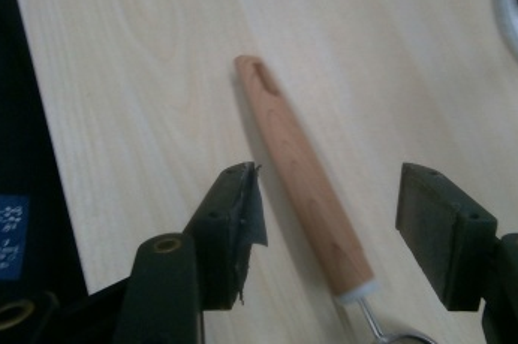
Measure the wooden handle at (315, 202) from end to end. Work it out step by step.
True size ≈ 12.6 cm
Opposite edges: (248, 57), (359, 296)
Size in pixels = √((359 - 248)² + (296 - 57)²) = 264 px
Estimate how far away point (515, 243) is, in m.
0.065
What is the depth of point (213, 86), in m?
0.169
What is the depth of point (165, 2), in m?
0.176
